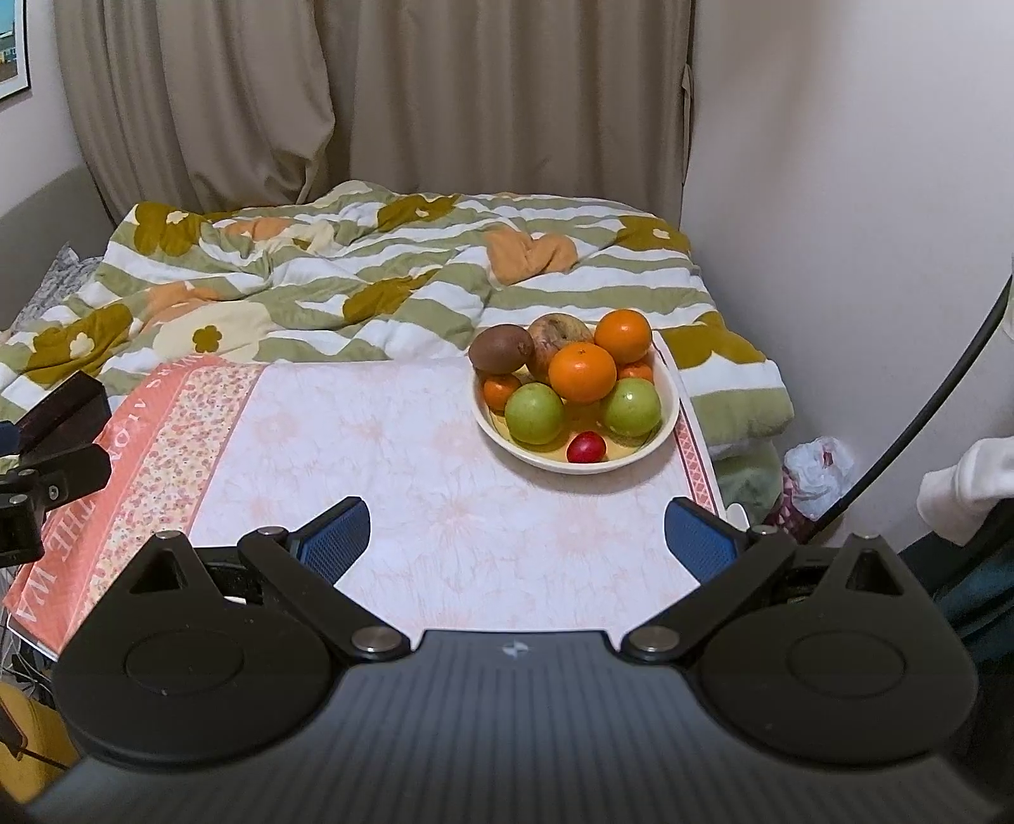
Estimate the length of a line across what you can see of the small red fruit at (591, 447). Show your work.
Real size ≈ 3.3 cm
Endpoints: (567, 447), (606, 447)
Size in pixels = 606 − 567 = 39 px
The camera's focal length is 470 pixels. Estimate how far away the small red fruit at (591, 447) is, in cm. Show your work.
Distance from the camera = focal length × real size ÷ size in pixels = 470 × 3.3 ÷ 39 = 39.8 cm
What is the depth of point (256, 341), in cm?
83.8
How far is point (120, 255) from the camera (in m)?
0.92
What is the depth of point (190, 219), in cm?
100.6
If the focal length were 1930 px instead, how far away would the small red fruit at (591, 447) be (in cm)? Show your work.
Distance from the camera = focal length × real size ÷ size in pixels = 1930 × 3.3 ÷ 39 = 163.3 cm
